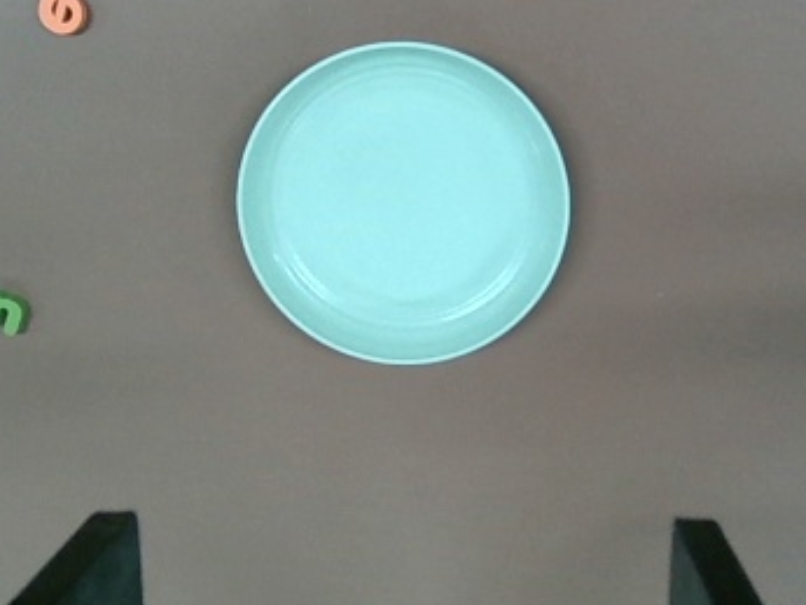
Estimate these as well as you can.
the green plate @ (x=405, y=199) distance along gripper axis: 40.2 cm
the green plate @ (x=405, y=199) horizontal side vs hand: left
